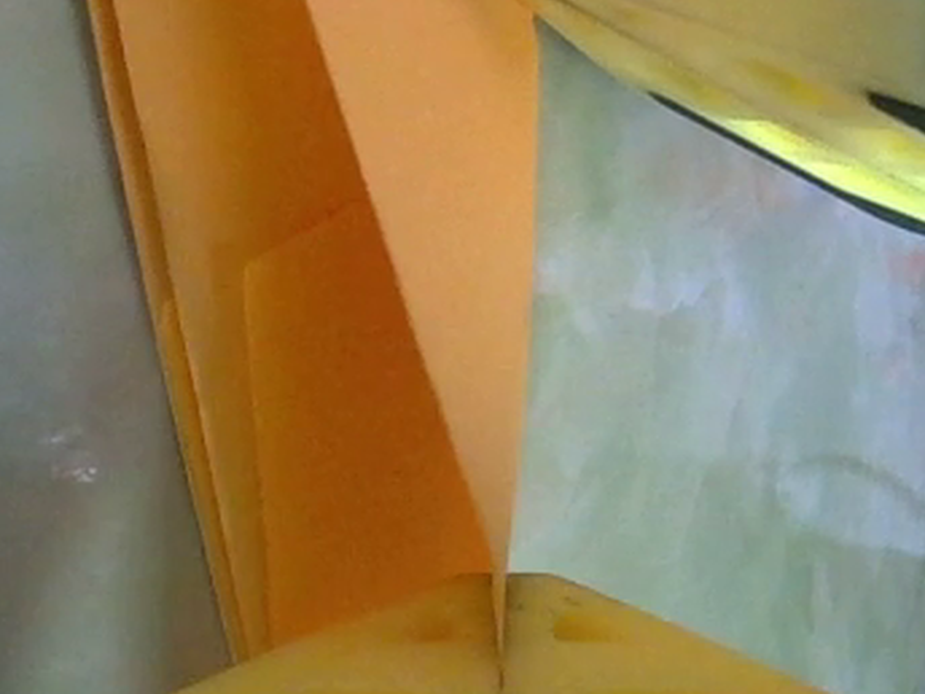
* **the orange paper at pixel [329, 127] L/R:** left
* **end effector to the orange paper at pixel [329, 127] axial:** 7 mm
